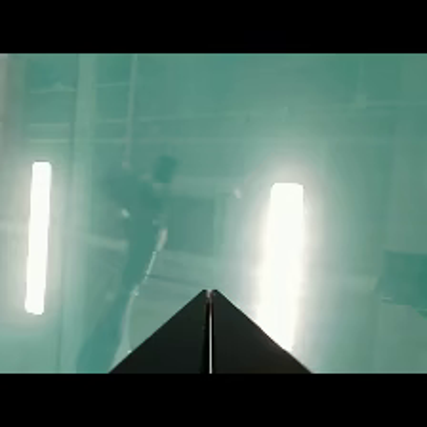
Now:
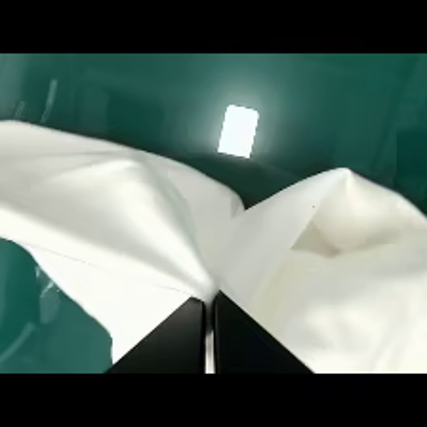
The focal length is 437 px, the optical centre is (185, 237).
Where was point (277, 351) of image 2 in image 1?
on the gripper
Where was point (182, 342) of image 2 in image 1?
on the gripper
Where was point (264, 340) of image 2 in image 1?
on the gripper
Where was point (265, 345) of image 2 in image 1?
on the gripper
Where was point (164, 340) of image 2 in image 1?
on the gripper
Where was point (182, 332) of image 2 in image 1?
on the gripper
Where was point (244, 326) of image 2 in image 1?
on the gripper
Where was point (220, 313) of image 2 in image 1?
on the gripper
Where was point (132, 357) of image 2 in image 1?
on the gripper
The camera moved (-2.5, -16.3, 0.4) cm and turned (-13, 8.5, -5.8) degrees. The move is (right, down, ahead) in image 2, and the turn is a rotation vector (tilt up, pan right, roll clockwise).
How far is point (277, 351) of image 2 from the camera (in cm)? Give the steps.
Same point in image 1: it moves with the camera, so can't triangulate
Depth ≈ 11.6 cm
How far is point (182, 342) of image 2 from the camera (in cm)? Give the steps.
Same point in image 1: it moves with the camera, so can't triangulate
Depth ≈ 12.1 cm
